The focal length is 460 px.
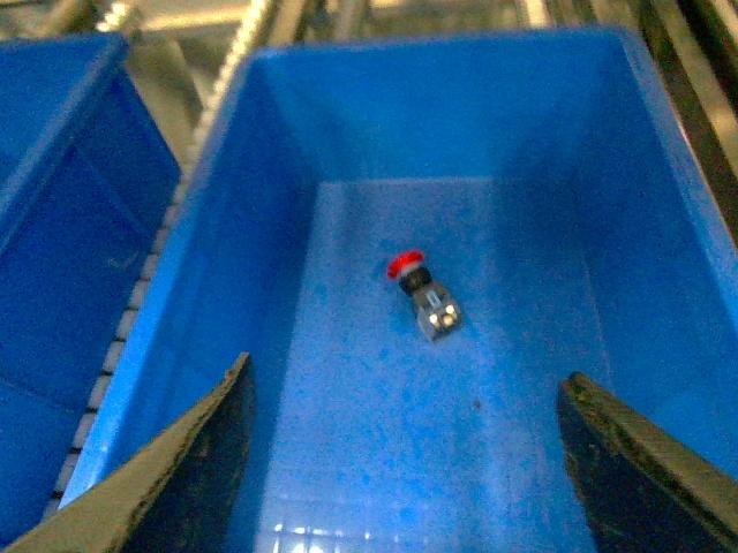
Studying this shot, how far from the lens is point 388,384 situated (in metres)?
0.39

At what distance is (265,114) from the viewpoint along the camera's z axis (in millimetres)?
443

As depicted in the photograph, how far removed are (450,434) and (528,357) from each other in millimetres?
95

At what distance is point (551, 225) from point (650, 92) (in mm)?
157

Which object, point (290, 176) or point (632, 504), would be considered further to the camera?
point (290, 176)

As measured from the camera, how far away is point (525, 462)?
34.1cm

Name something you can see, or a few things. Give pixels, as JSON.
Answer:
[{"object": "box", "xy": [461, 115]}]

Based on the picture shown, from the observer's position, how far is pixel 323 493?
0.35 meters

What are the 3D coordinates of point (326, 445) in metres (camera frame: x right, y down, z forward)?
(-0.034, 0.132, 0.369)

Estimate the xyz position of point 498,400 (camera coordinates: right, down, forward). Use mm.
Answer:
(105, 96, 371)

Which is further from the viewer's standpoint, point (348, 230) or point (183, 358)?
point (348, 230)

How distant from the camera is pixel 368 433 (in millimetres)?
370

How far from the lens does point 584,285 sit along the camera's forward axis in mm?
424

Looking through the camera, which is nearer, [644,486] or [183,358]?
[644,486]

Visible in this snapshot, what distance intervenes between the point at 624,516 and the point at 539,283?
1.232 feet

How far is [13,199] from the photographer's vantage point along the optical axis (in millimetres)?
331

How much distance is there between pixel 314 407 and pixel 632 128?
336 millimetres

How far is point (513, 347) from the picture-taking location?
1.301ft
